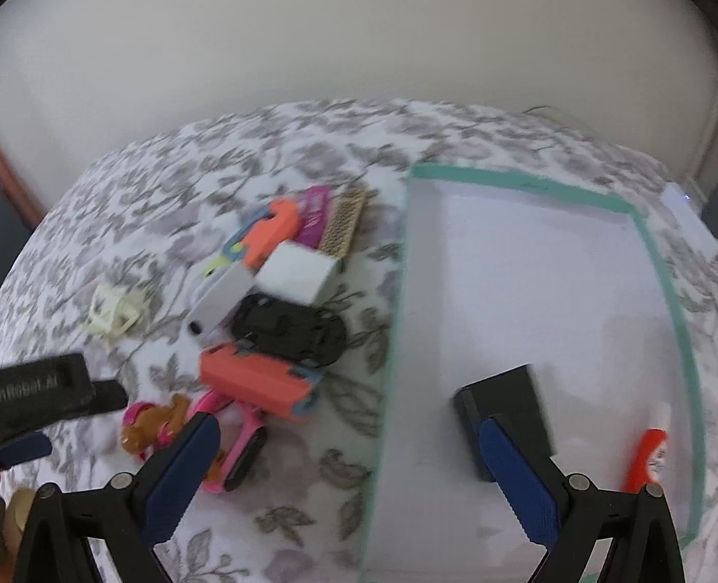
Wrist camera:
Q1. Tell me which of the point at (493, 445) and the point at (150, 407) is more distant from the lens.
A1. The point at (150, 407).

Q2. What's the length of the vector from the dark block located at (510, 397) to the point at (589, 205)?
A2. About 22.3 cm apart.

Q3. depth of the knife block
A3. This image doesn't seem to have a knife block in it.

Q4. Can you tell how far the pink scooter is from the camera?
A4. Somewhere near 14.7 cm.

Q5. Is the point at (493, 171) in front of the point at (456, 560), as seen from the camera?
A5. No.

